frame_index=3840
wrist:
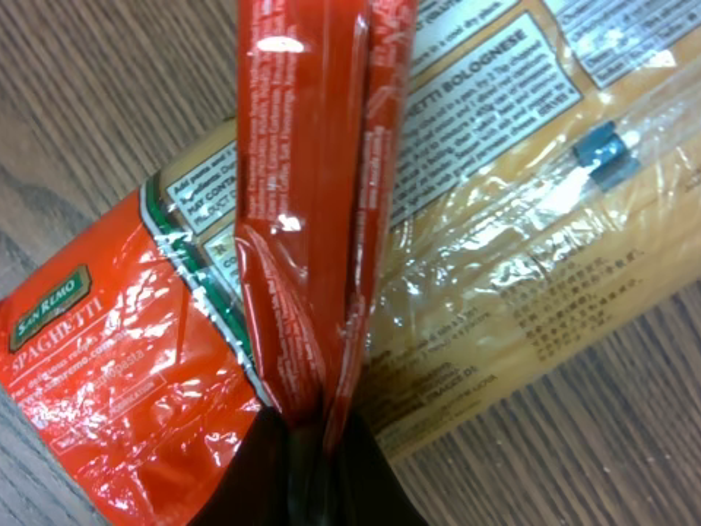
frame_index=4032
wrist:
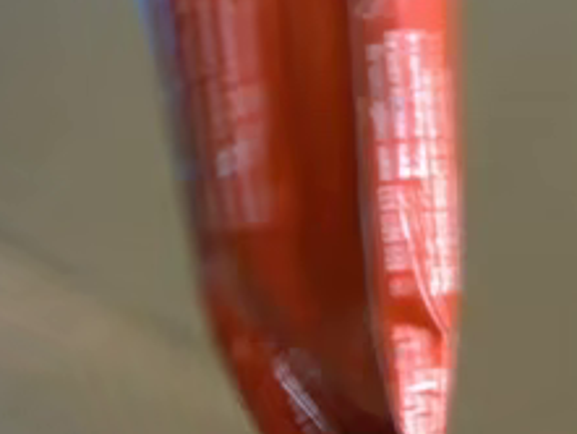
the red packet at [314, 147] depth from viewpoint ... 8 cm
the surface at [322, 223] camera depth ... 8 cm
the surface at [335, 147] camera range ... 8 cm
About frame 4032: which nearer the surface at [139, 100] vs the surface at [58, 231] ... the surface at [139, 100]
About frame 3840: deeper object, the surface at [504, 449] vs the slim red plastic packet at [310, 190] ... the surface at [504, 449]
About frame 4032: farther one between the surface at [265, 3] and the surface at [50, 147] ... the surface at [50, 147]
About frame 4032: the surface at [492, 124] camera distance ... 42 cm
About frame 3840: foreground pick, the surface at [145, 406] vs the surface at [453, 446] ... the surface at [145, 406]
